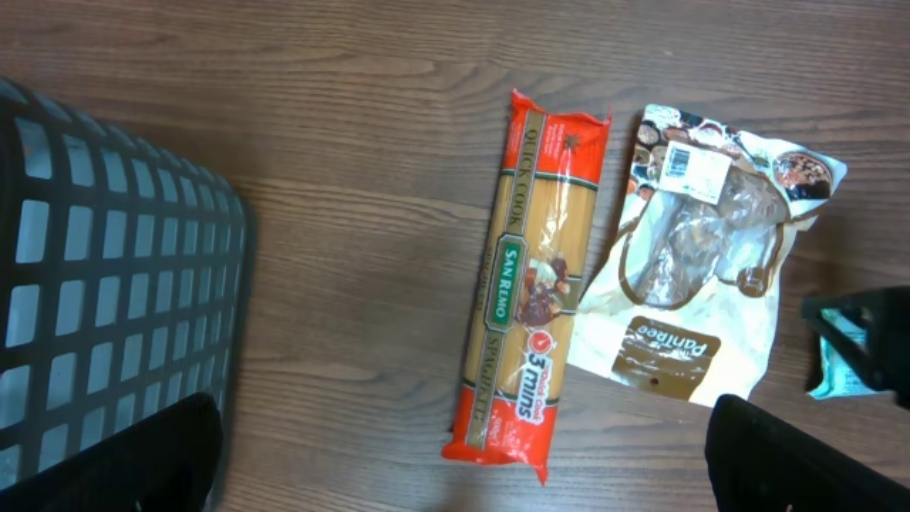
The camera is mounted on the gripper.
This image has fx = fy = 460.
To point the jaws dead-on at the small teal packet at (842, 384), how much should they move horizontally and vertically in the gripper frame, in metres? 0.313 right, 0.184 down
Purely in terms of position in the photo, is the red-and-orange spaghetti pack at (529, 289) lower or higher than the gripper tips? higher
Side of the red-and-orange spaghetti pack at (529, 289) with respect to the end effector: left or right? right
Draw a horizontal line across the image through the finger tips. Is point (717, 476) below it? yes
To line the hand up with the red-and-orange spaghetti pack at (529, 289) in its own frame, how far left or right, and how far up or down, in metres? 0.057 right, 0.113 down
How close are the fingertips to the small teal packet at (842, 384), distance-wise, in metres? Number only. 0.424
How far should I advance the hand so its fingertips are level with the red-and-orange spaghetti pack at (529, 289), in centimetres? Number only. 24.9
